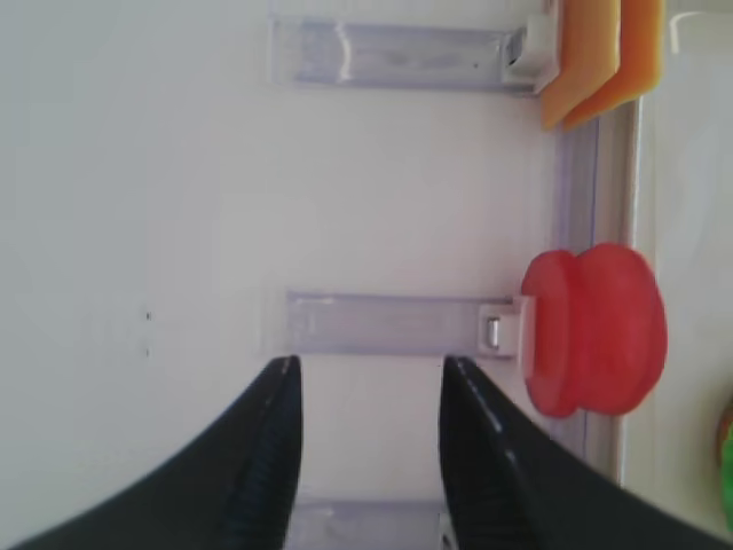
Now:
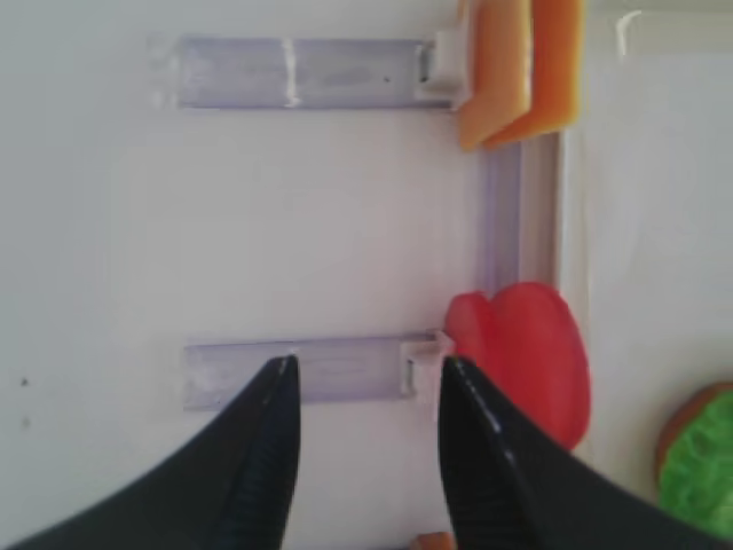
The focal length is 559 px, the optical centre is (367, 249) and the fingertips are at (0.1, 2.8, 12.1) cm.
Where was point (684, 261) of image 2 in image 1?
out of view
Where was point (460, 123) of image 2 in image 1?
[543, 103]
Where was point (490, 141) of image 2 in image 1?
[572, 116]
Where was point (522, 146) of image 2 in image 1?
[600, 125]
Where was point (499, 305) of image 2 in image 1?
[583, 263]
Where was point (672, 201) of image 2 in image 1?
out of view
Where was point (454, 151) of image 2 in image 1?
[535, 131]
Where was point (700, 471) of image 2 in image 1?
out of view
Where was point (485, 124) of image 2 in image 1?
[569, 97]
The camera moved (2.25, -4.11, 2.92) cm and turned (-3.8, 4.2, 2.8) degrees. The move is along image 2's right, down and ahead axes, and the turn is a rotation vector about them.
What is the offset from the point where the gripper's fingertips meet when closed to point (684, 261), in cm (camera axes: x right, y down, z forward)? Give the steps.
In image 1: out of view, so can't triangulate
Depth by eye ≈ 30.3 cm
Right of the camera ≈ 17.0 cm
Down from the camera ≈ 0.6 cm
Offset = (right, down, depth) - fingertips = (17.0, 0.6, 30.3) - (0.1, 2.8, 12.1) = (16.9, -2.2, 18.2) cm
Between the fingers? no
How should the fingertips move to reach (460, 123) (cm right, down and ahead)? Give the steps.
In image 1: (543, 103)
Lens distortion: small
With the camera's turn undone = (543, 103) rotated by (3.8, -4.2, -2.8) degrees = (494, 58)
Shift in y = 58 - 123 = -65 px
Pixels from centre = 58 - 249 = -191 px
Depth = (focal length * move down - pixels from centre * move ahead) / shift = (559 * (-4.11) - (-191) * 2.92) / (-65) = (-2297.49 - (-557.72)) / (-65) = -1739.77 / (-65) = 26.8 cm
Right of the camera = (x - centre x) * depth / focal length = (460 - 367) * 26.8 / 559 = 4.5 cm
Down from the camera = (y - centre y) * depth / focal length = (123 - 249) * 26.8 / 559 = -6.0 cm
Offset = (right, down, depth) - fingertips = (4.5, -6.0, 26.8) - (0.1, 2.8, 12.1) = (4.4, -8.8, 14.7) cm
Between the fingers? no
